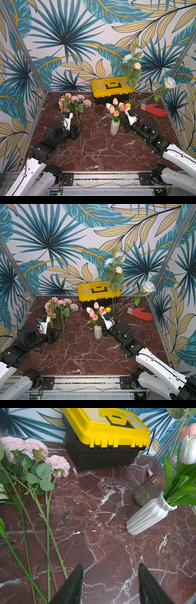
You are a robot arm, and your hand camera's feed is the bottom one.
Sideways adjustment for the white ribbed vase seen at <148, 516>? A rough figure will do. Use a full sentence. In the left-right direction, the white ribbed vase seen at <148, 516> is displaced from the claw by 11 centimeters to the right.
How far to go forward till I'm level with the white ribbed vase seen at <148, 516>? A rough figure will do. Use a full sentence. The gripper's remaining advance to be level with the white ribbed vase seen at <148, 516> is 21 centimeters.
